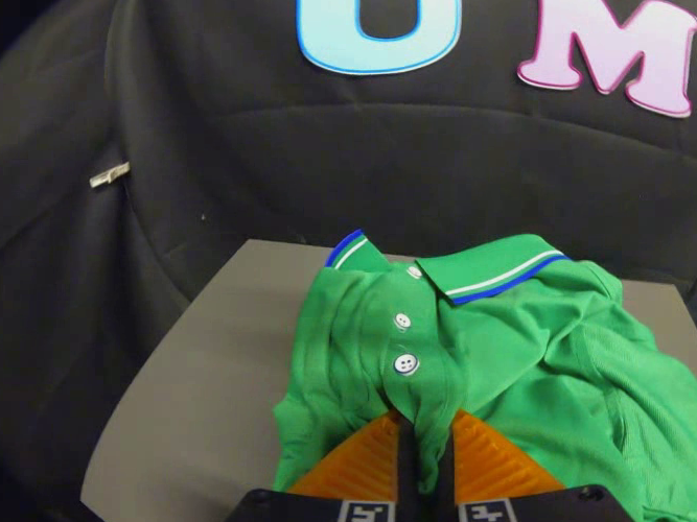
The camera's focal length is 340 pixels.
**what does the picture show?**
A crumpled green polo shirt with blue and white collar stripes lies on a grey surface in front of black fabric with big pastel letters on it, and orange gripper fingers reach in from the bottom.

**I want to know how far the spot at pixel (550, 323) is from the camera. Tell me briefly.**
5.3 inches from the camera.

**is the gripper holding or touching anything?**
Yes, it has a fold of the green shirt between its orange fingers, just below the buttons.

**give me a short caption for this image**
A gripper at work on a green polo shirt lying on a grey surface.

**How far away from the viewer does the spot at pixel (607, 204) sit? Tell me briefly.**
22.2 inches or so.

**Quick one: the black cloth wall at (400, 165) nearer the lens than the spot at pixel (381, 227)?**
yes

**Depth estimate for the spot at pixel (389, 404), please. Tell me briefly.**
I'd estimate 5.2 inches.

